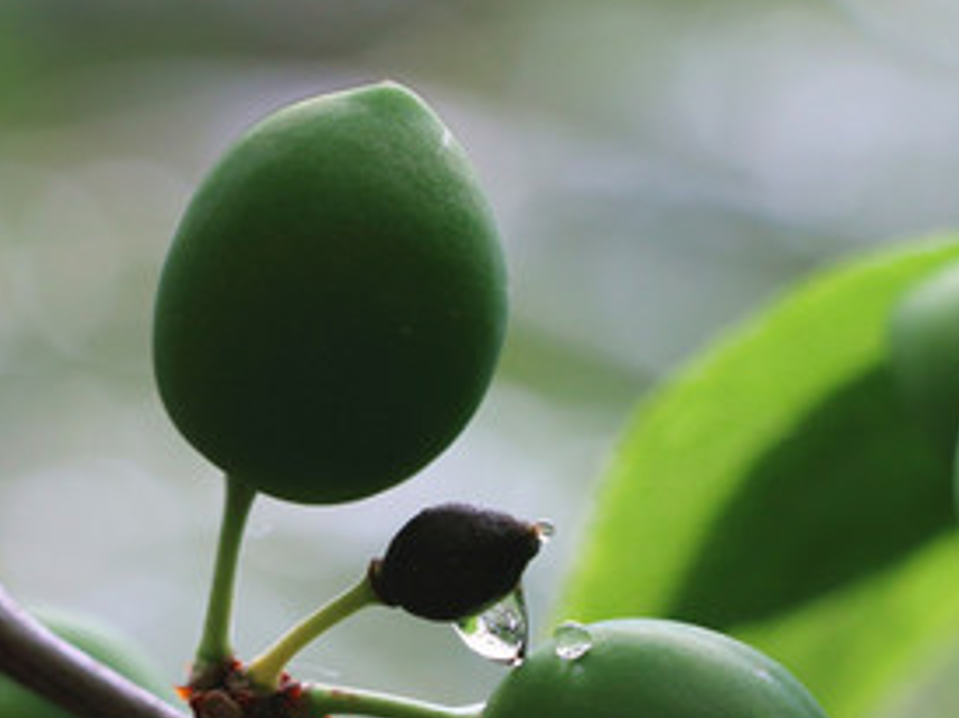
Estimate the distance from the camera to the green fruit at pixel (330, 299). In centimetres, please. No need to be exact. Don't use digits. Sixteen centimetres
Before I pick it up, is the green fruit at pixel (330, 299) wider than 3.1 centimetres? No
